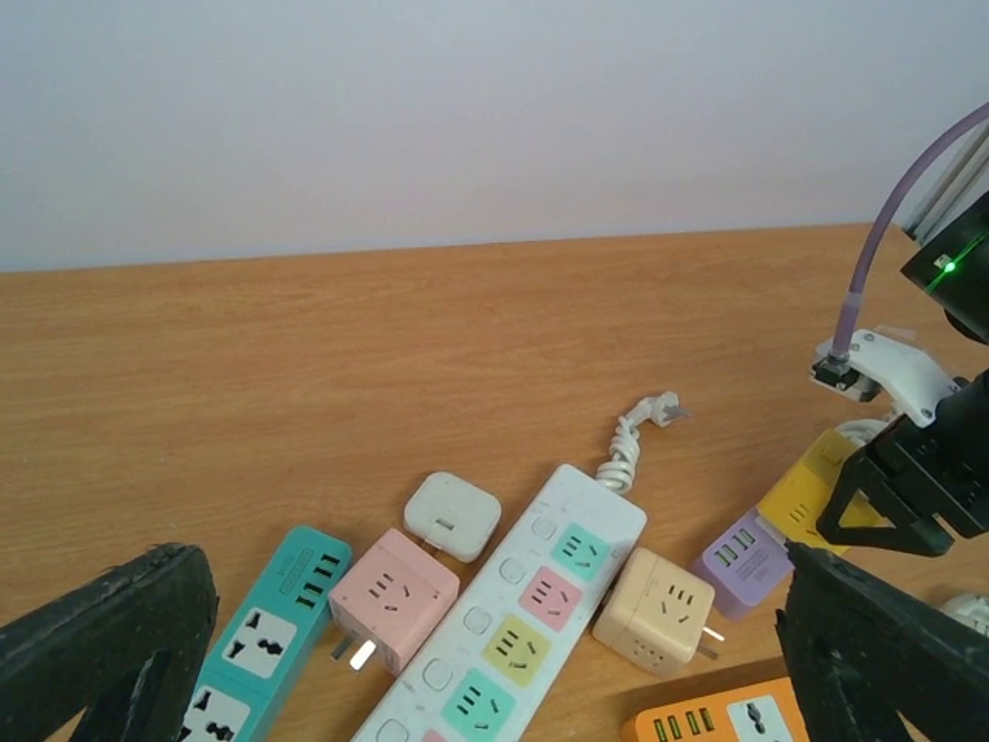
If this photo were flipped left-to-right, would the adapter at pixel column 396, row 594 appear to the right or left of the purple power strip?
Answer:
right
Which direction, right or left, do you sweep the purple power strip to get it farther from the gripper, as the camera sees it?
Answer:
right
